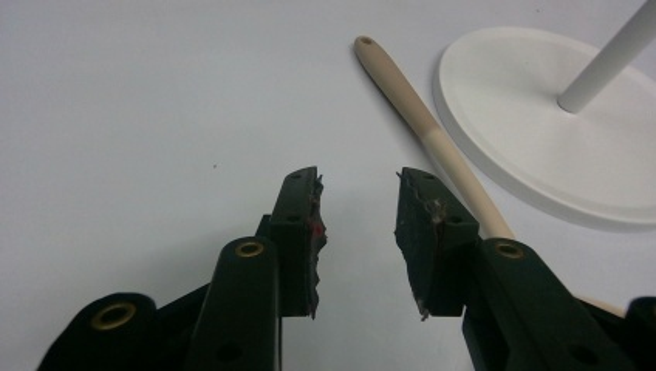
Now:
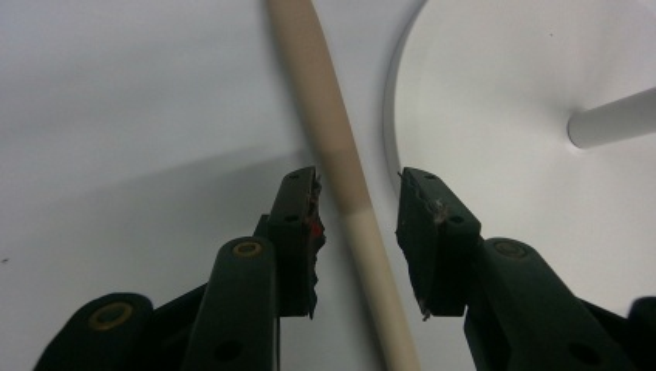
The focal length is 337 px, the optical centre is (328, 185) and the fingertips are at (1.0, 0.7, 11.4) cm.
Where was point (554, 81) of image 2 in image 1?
[536, 80]
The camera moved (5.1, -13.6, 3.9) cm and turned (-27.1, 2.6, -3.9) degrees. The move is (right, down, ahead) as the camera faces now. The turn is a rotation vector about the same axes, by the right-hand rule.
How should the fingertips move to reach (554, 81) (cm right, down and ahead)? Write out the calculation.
Same point in image 1: (536, 80)
Lens distortion: small
Without the rotation = (536, 80) rotated by (27.1, -2.6, 3.9) degrees = (590, -115)
Shift in y = -115 - 81 = -196 px
Pixels from centre = -115 - 185 = -300 px
Depth = (focal length * move down - pixels from centre * move ahead) / shift = (337 * (-13.6) - (-300) * 3.9) / (-196) = (-4583.2 - (-1170)) / (-196) = -3413.2 / (-196) = 17.4 cm
Right of the camera ≈ 11.8 cm
Down from the camera ≈ -5.5 cm
Offset = (right, down, depth) - fingertips = (11.8, -5.5, 17.4) - (1.0, 0.7, 11.4) = (10.8, -6.2, 6.0) cm
If I closed now, would that point be between the fingertips? no
